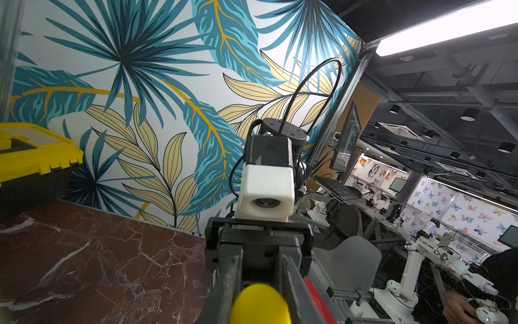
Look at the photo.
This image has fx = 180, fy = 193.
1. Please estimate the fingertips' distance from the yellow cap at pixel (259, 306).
~2.7cm
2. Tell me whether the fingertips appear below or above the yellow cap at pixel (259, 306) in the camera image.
above
